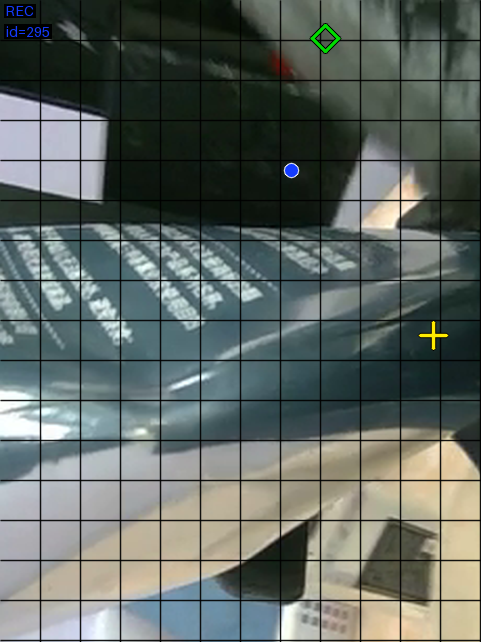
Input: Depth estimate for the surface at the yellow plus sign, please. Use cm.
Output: about 8 centimetres
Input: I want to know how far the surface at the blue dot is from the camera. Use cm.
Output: about 16 centimetres
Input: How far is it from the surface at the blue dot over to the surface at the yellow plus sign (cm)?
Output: about 8 centimetres
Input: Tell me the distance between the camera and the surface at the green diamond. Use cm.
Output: about 6 centimetres
